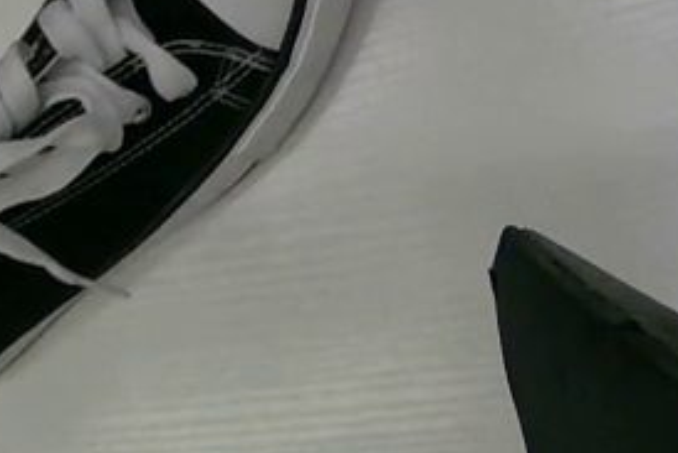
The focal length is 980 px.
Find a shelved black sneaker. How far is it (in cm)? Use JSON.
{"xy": [171, 63], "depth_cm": 29.0}
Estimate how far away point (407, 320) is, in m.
0.326
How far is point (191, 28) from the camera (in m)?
0.298
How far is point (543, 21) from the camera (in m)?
0.304
